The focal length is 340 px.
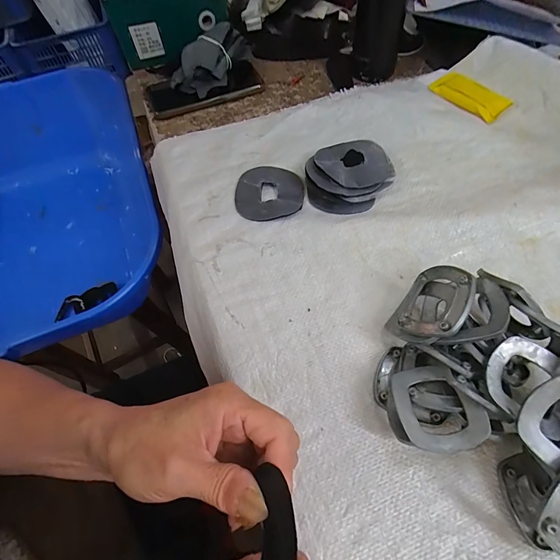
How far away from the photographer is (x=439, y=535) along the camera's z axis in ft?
0.762

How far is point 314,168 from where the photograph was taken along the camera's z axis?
39.0 centimetres

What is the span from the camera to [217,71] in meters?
0.496

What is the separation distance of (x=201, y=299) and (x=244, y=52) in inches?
16.83

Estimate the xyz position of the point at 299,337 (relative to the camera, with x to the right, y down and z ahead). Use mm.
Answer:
(17, 52, 308)

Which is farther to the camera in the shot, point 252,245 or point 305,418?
point 252,245

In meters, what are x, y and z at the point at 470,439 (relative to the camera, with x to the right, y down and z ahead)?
(0.126, 0.106, 0.228)

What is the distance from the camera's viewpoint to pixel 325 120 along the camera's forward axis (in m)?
0.462

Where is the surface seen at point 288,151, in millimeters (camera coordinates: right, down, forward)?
(11, -163, 436)

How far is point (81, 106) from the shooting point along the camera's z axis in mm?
757

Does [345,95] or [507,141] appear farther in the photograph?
[345,95]

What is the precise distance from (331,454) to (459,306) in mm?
147

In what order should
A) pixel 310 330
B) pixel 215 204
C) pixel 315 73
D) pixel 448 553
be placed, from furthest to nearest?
pixel 315 73, pixel 215 204, pixel 310 330, pixel 448 553

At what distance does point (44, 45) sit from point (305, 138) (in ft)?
4.931

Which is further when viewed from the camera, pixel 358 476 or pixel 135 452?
pixel 358 476

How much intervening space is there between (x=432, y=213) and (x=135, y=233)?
0.556 m

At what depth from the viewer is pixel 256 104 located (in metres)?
0.499

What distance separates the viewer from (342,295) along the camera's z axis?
329mm

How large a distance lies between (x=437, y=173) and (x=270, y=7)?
1.460 feet

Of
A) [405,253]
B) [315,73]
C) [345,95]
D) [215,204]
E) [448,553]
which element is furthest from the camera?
[315,73]

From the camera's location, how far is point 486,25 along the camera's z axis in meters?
0.474

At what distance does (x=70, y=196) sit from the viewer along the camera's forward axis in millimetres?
773

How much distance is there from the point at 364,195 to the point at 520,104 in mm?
278
